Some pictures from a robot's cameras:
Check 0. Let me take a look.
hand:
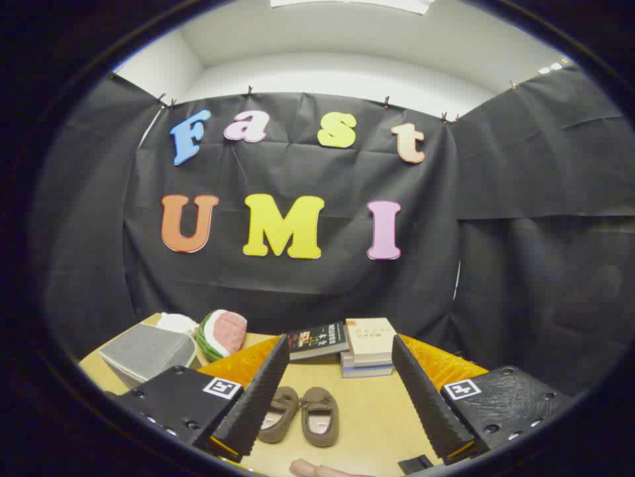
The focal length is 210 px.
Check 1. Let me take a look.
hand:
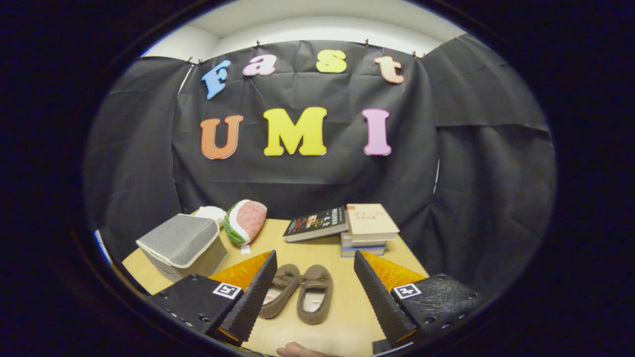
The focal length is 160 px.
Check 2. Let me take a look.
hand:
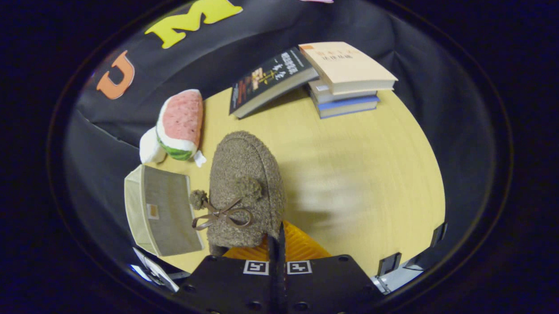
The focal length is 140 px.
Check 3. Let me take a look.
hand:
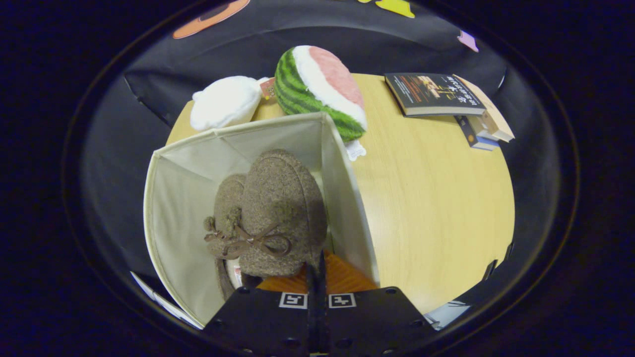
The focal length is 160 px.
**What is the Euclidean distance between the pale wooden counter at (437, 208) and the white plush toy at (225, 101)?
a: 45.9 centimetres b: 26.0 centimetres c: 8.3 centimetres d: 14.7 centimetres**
a

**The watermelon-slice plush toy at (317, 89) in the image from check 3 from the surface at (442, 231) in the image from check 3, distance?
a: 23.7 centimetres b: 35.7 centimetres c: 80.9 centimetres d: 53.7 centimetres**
b

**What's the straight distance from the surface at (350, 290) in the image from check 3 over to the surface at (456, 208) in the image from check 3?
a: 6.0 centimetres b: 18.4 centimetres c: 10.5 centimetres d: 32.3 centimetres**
d

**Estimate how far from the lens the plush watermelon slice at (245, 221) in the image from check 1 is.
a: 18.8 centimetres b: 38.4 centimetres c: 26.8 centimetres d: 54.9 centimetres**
d

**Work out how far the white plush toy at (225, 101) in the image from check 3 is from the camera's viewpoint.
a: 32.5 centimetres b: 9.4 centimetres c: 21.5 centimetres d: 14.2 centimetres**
c

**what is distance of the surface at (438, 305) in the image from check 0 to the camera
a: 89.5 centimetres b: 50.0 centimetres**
a

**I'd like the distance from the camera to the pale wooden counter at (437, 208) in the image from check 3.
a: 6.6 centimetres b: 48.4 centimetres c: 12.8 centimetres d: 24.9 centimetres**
d

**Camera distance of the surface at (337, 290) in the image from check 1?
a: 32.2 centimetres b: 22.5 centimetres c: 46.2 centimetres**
a

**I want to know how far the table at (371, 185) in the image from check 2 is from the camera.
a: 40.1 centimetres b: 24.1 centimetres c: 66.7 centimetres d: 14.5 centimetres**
b

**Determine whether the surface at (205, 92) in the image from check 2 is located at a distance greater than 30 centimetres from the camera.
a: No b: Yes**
b

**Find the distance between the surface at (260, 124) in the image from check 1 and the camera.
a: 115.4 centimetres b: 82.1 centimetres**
b

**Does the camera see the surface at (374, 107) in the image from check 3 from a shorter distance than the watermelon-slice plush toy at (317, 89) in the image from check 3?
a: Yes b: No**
b

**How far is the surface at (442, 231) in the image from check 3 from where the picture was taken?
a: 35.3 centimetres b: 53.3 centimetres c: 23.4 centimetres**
c

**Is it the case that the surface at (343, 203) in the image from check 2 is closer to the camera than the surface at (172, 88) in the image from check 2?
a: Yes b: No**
a

